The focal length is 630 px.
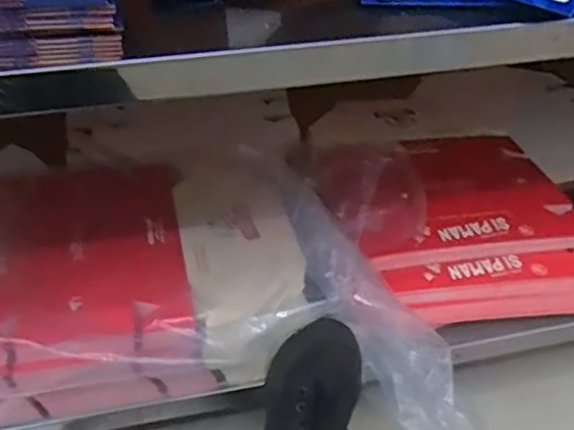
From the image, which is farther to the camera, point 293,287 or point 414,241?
point 414,241

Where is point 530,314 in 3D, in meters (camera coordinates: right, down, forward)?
(0.275, 0.114, 0.748)

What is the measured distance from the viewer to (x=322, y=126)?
0.954 meters

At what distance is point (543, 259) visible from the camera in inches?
30.51

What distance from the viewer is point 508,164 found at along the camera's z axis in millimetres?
914

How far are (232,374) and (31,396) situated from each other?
20.2 cm

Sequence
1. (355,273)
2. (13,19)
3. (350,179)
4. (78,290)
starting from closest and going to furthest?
(13,19) → (78,290) → (355,273) → (350,179)

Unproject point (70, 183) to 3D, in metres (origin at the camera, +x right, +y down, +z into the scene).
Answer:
(-0.295, -0.043, 0.843)

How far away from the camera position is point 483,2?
50.6 centimetres

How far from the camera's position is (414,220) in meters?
0.773

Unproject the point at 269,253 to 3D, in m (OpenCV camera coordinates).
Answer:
(-0.021, 0.043, 0.704)

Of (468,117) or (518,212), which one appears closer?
(518,212)

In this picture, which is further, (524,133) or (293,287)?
(524,133)

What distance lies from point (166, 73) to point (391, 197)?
41.1cm

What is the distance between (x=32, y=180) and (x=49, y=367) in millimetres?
371

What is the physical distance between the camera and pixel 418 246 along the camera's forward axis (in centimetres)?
75.7

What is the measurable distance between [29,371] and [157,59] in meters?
0.338

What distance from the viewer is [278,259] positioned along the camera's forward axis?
0.692 meters

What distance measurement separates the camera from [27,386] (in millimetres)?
582

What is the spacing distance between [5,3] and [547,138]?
974 mm

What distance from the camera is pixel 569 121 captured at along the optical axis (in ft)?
3.856

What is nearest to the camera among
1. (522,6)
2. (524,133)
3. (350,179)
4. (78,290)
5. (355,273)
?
(522,6)

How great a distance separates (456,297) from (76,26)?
0.517 m
